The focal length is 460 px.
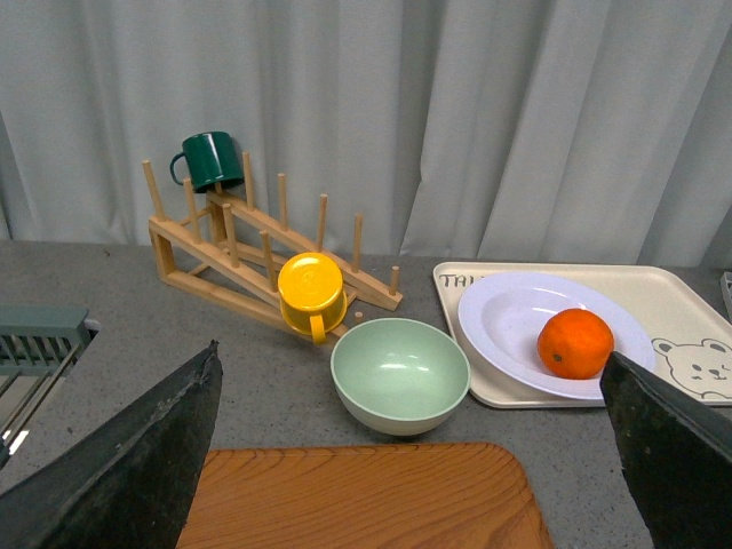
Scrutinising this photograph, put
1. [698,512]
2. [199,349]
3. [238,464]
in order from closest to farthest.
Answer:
[698,512] → [238,464] → [199,349]

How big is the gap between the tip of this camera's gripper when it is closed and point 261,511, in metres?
0.322

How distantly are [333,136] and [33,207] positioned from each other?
0.469 metres

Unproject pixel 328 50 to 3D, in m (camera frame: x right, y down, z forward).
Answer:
(-0.047, -0.292, 0.575)

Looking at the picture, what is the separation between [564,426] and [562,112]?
0.401m

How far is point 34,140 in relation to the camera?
0.628 metres

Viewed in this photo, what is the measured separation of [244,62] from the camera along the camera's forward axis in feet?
1.925

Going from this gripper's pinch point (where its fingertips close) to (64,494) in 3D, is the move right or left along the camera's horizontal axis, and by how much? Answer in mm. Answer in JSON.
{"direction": "left", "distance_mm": 50}

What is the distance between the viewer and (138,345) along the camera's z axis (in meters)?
0.531

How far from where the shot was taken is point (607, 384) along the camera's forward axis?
9.8 cm

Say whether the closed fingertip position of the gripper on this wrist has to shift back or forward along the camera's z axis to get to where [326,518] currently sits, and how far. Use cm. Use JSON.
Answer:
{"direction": "forward", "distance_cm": 25.9}

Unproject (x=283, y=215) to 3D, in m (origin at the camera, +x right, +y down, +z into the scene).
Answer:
(-0.115, -0.092, 0.637)

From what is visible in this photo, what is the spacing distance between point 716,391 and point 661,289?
22.3 cm

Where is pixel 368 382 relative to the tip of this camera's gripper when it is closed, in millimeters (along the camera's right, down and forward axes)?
(-7, 89, 384)

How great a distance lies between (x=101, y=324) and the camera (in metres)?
0.562

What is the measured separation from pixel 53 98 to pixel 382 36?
0.443m

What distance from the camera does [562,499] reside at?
39.8 cm

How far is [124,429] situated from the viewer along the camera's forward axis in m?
0.071

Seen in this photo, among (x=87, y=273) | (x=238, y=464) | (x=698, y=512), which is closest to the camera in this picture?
(x=698, y=512)

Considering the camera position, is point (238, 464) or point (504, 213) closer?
point (238, 464)

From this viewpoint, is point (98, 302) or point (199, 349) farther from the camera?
point (98, 302)

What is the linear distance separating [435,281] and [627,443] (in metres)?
0.581

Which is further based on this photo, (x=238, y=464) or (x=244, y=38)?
(x=244, y=38)

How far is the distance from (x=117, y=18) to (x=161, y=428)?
65.5 cm

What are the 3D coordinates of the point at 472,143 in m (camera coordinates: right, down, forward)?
(0.152, -0.195, 0.645)

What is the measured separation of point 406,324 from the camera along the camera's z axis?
0.499 metres

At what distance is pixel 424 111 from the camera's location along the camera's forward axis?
2.054ft
